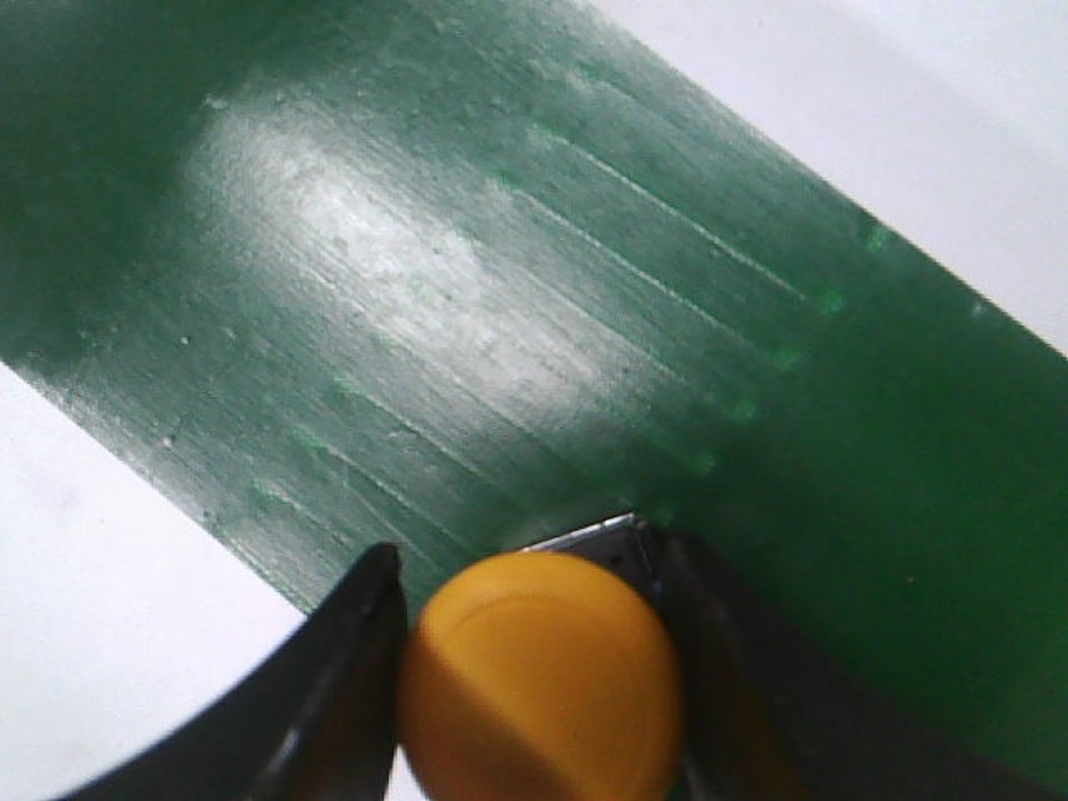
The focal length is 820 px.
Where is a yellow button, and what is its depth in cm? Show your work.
Position in the image: (543, 685)
Edges: (401, 676), (680, 676)
Apparent size = 680 - 401 = 279 px
True size ~ 3.4 cm
Depth = focal length * true size / apparent size = 820 * 3.4 / 279 = 10.0 cm
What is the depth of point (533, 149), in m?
0.186
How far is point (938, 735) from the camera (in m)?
0.067
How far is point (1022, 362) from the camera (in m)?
0.175
